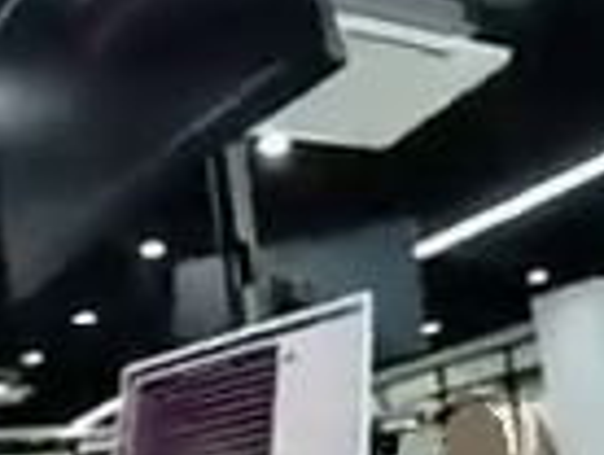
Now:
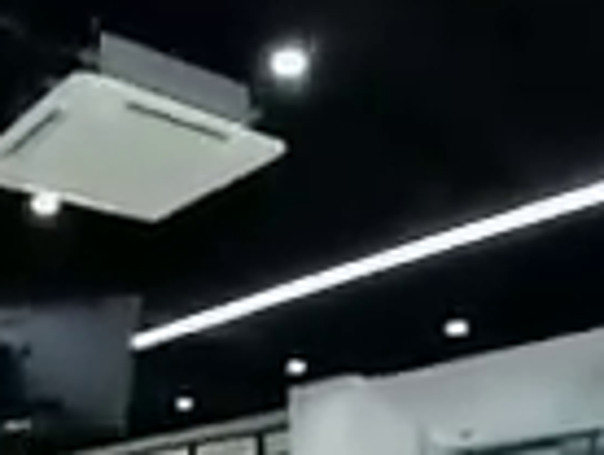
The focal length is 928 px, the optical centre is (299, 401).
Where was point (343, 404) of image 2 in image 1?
[589, 308]
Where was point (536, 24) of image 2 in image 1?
out of view
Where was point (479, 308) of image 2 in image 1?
out of view
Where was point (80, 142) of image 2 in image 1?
hidden
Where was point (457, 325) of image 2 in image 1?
out of view
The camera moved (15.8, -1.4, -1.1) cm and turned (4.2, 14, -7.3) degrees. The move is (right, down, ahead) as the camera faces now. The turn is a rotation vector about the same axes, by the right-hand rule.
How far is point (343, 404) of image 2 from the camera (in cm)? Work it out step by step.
Match in image 1: (589, 308)
Lens distortion: too large to triangulate
Depth ~ 591.1 cm
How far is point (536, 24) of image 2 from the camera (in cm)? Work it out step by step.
Match in image 1: out of view, so can't triangulate
Depth ~ 324.3 cm
